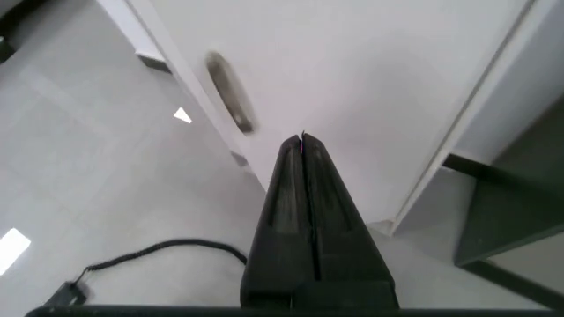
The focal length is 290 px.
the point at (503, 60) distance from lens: 0.314 metres.
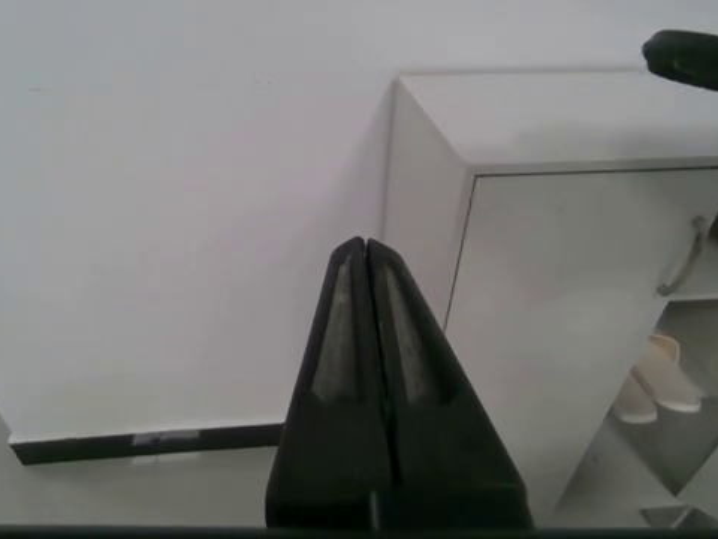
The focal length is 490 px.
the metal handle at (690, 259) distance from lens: 0.475 metres.
